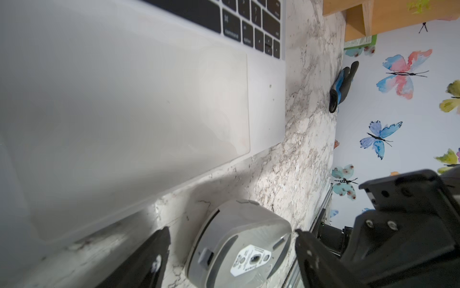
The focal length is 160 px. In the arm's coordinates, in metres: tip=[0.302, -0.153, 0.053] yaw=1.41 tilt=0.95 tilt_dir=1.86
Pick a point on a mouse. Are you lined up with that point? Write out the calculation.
Mouse: at (239, 244)
Spot straight below the gripper: (206, 224)
Gap right in the picture ~ 0.011 m
Gap up in the picture ~ -0.010 m
Picture right, in the arm's axes = (cos(yaw), sin(yaw)) = (cos(1.41), sin(1.41)) = (0.160, 0.987)
Picture up, in the arm's axes = (-sin(yaw), cos(yaw)) = (-0.987, 0.160)
Move = gap right * picture right + gap up * picture up = 0.011 * (0.160, 0.987) + (-0.010) * (-0.987, 0.160) = (0.012, 0.009) m
Target = tip + move = (0.302, -0.153) + (0.012, 0.009) = (0.314, -0.144) m
Length of the move = sqrt(0.012**2 + 0.009**2) = 0.015 m
Lined up (within 0.02 m)? 0.015 < 0.02, so yes
